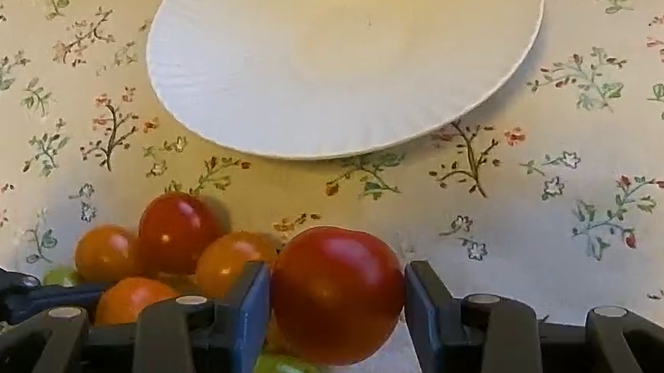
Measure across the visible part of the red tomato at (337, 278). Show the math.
Actual size ≈ 3.5 cm
Opposite edges: (334, 365), (340, 227)
Size in the image = √((340 - 334)² + (365 - 227)²) = 138 px
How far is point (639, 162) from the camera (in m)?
0.245
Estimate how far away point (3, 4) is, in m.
0.418
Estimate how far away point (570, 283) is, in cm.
21.9
